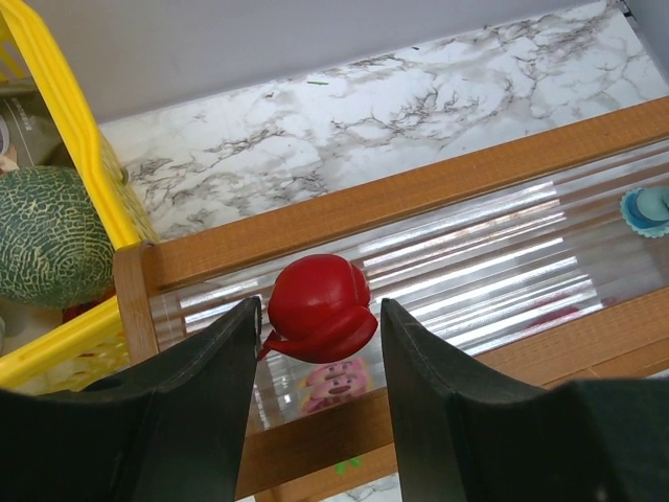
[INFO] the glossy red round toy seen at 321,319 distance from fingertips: 2.7 centimeters
